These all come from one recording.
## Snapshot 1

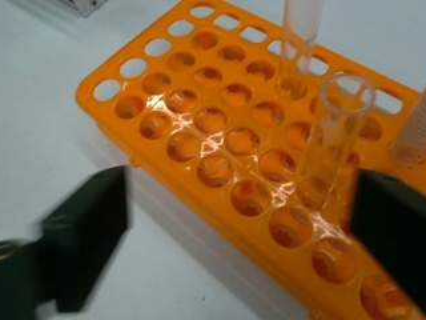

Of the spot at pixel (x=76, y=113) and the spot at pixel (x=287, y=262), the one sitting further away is the spot at pixel (x=76, y=113).
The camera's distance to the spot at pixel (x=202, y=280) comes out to 6.6 inches.
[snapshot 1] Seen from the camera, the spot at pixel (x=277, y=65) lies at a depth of 6.8 inches.
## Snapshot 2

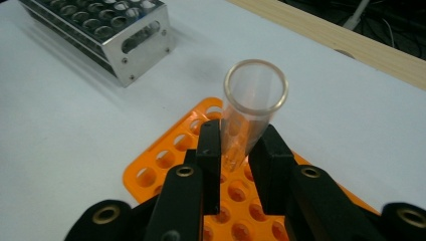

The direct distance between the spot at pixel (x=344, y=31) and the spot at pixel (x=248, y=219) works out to 15.4 inches.
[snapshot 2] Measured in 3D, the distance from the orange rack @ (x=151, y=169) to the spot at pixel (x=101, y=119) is 5.1 inches.
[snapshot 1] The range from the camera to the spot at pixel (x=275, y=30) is 7.4 inches.
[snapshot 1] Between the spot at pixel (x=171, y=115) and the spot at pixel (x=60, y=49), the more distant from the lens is the spot at pixel (x=60, y=49).
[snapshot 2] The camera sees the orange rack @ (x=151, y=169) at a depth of 7.6 inches.
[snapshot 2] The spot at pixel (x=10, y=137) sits 10.5 inches from the camera.
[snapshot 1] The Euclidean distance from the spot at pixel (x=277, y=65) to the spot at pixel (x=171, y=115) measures 2.8 inches.
